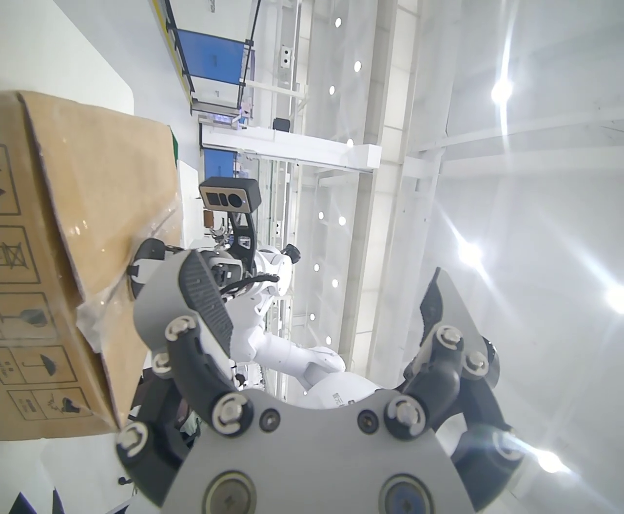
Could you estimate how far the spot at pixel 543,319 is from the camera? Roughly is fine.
Approximately 11 feet.

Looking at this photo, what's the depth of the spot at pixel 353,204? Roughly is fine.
Its depth is about 20 feet.

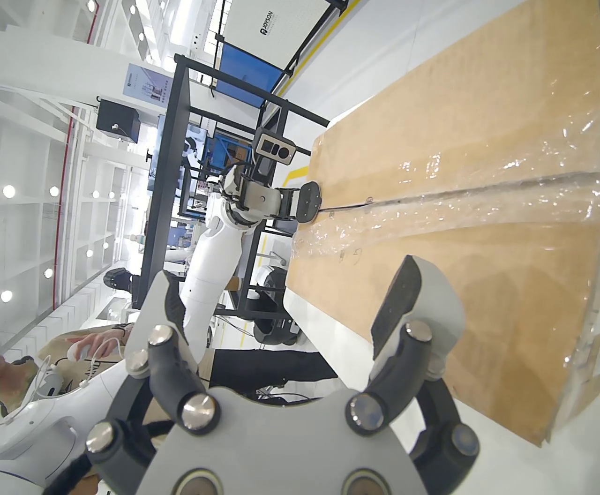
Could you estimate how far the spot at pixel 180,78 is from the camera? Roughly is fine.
Approximately 2 feet.

